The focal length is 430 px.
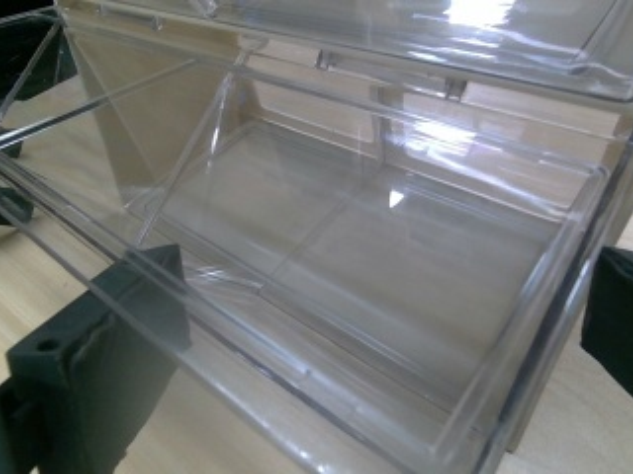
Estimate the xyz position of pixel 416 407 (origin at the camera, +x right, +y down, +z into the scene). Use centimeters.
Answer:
(4.2, 7.2, 17.7)

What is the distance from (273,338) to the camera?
0.21 meters

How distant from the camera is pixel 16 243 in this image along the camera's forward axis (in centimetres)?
30.0

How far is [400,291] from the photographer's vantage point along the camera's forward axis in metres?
0.21

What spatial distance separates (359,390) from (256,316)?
6.6 centimetres

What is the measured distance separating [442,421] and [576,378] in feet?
0.20

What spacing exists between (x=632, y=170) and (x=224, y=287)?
7.63 inches

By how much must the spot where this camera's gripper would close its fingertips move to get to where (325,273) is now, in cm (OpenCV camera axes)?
(-1.2, 1.3, 12.0)

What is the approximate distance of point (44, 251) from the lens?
28.7cm

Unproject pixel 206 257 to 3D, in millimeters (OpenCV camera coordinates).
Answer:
(-63, 12, 253)

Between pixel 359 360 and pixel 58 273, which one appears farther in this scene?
pixel 58 273

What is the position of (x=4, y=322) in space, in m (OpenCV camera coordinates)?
(-0.175, 0.048, 0.254)

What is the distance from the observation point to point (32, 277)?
0.903 feet

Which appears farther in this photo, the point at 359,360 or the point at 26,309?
the point at 26,309

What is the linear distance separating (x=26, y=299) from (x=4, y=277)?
3.1 centimetres

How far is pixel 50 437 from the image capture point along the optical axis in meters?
0.06

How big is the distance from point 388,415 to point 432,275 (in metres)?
0.07

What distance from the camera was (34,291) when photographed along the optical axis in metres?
0.27

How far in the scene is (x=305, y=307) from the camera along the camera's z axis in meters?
0.22

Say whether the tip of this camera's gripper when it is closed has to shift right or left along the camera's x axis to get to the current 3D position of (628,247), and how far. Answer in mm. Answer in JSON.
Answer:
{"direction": "right", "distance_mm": 144}

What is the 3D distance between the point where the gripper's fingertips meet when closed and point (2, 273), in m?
0.27

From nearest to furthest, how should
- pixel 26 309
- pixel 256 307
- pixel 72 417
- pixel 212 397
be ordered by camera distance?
1. pixel 72 417
2. pixel 212 397
3. pixel 256 307
4. pixel 26 309

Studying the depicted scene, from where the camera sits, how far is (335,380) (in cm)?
19.2

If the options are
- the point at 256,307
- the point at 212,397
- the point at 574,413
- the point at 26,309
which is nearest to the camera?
the point at 574,413

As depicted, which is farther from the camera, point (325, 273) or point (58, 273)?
point (58, 273)

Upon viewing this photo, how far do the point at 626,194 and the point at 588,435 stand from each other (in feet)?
0.40

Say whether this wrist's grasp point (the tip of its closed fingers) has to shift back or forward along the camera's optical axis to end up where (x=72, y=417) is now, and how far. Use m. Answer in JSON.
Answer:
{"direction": "back", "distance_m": 0.049}
